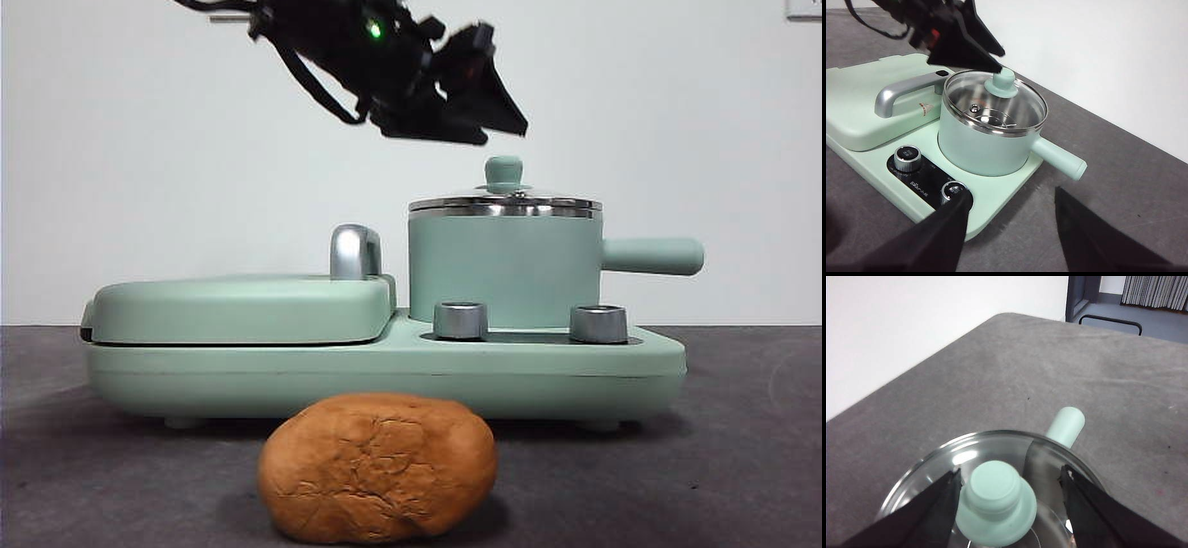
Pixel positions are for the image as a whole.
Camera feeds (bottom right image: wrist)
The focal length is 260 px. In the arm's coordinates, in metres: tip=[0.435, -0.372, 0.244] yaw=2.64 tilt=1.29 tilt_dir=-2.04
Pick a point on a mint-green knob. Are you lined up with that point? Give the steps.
Mint-green knob: at (995, 500)
Going straight down, the gripper lands at: (1018, 509)
Error right in the picture: about -0.012 m
Error up in the picture: about 0.000 m
Picture right, in the arm's axes = (cos(yaw), sin(yaw)) = (cos(2.64), sin(2.64)) = (-0.877, 0.481)
Picture up, in the arm's axes = (-sin(yaw), cos(yaw)) = (-0.481, -0.877)
Move = error right * picture right + error up * picture up = -0.012 * (-0.877, 0.481) + 0.000 * (-0.481, -0.877) = (0.011, -0.006) m
Goal = tip + move = (0.435, -0.372) + (0.011, -0.006) = (0.446, -0.378) m
Distance to move = sqrt(0.011^2 + (-0.006)^2) = 0.013 m
Lined up (within 0.02 m)? 0.013 < 0.02, so yes
